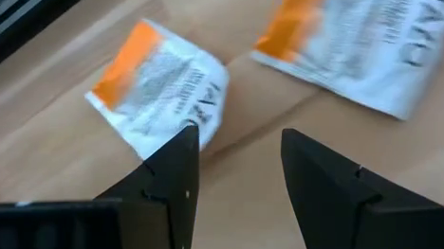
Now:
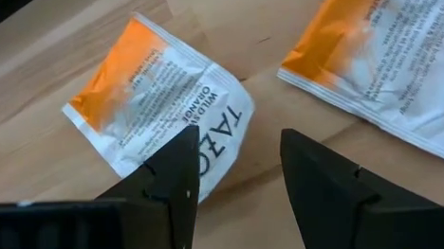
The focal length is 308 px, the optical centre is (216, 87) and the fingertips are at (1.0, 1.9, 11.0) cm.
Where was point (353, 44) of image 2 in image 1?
[308, 27]
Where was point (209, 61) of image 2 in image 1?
[197, 49]
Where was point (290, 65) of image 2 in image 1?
[261, 48]
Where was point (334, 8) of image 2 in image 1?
[291, 0]
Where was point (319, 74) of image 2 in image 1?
[283, 53]
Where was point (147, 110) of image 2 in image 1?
[151, 91]
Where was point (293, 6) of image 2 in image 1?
[263, 2]
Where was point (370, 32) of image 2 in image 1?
[322, 17]
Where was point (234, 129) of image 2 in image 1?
[216, 99]
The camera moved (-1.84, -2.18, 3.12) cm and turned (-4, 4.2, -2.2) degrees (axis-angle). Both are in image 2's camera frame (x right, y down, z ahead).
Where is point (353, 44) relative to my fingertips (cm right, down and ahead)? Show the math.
In image 1: (308, 27)
Lens distortion: small
Corrected for the turn = (308, 27) rotated by (4, -4.2, 2.2) degrees = (288, 9)
Disparity in x = 288 - 353 = -65 px
Pixels from centre = 288 - 216 = 72 px
Depth = (focal length * move right - pixels from centre * move ahead) / disparity = (308 * (-1.84) - 72 * 3.12) / (-65) = (-566.72 - 224.64) / (-65) = -791.36 / (-65) = 12.2 cm
Right of the camera = (x - centre x) * depth / focal length = (353 - 216) * 12.2 / 308 = 5.4 cm
Down from the camera = (y - centre y) * depth / focal length = (44 - 87) * 12.2 / 308 = -1.7 cm
From the fingertips = (right, down, depth) - fingertips = (5.4, -1.7, 12.2) - (1.0, 1.9, 11.0) = (4.4, -3.6, 1.2) cm
Between the fingers? no
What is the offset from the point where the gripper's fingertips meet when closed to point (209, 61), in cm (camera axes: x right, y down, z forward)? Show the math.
In image 1: (197, 49)
Lens distortion: small
Corrected for the turn = (197, 49) rotated by (4, -4.2, 2.2) degrees = (176, 25)
Disparity in y = 25 - 61 = -36 px
Pixels from centre = 25 - 87 = -62 px
Depth = (focal length * move down - pixels from centre * move ahead) / disparity = (308 * (-2.18) - (-62) * 3.12) / (-36) = (-671.44 - (-193.44)) / (-36) = -478 / (-36) = 13.3 cm
Right of the camera = (x - centre x) * depth / focal length = (209 - 216) * 13.3 / 308 = -0.3 cm
Down from the camera = (y - centre y) * depth / focal length = (61 - 87) * 13.3 / 308 = -1.1 cm
From the fingertips = (right, down, depth) - fingertips = (-0.3, -1.1, 13.3) - (1.0, 1.9, 11.0) = (-1.3, -3.0, 2.3) cm
Between the fingers? no
